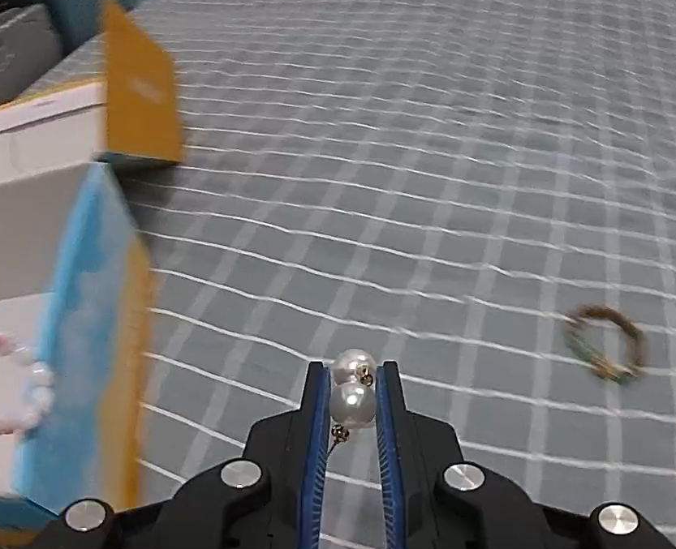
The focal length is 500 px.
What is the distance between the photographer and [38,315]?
14.88 inches

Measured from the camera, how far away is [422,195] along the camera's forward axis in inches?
17.44

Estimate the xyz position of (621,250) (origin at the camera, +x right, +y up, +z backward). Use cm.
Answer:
(23.6, 1.8, -37.0)

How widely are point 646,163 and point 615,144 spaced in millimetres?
43

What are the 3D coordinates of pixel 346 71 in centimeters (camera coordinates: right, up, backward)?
(1.1, 27.7, -64.6)

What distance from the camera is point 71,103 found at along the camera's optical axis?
508mm

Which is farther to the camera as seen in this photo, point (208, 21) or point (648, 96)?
point (208, 21)

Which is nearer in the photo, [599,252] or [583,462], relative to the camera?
[583,462]

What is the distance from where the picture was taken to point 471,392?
29.7 cm

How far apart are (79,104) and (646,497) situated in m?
0.65

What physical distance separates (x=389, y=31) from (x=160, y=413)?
2.199 feet

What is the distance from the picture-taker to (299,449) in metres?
0.09

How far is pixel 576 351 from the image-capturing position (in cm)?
30.8

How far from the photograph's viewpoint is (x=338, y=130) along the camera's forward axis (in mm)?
535

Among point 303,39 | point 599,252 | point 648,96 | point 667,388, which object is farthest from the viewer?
point 303,39

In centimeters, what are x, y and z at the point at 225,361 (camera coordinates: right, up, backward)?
(-7.7, -5.9, -33.3)

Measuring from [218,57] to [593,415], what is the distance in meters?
0.72

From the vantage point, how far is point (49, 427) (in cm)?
19.9

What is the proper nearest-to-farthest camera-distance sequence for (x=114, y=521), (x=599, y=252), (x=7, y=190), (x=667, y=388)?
(x=114, y=521) → (x=667, y=388) → (x=7, y=190) → (x=599, y=252)

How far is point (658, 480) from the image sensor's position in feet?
0.78

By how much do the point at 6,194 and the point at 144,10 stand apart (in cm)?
84.3

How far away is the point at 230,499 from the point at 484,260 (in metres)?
0.34

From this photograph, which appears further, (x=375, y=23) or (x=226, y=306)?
(x=375, y=23)
